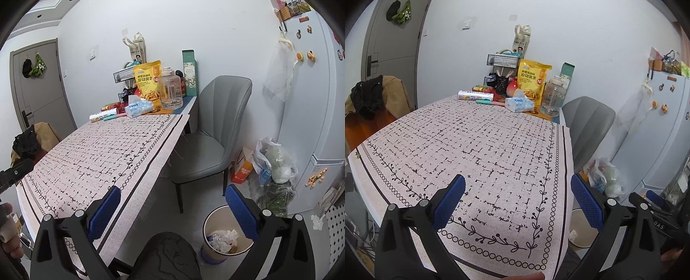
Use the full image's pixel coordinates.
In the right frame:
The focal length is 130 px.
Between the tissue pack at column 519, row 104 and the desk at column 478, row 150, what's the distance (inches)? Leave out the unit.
14.5
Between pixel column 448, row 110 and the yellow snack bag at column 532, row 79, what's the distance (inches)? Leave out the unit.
20.6
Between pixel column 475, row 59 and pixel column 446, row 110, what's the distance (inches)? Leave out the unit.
32.8
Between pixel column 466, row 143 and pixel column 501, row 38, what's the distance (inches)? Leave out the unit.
41.2
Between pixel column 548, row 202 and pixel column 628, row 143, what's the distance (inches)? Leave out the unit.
45.0
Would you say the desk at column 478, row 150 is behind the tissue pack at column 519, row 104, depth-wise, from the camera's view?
No.
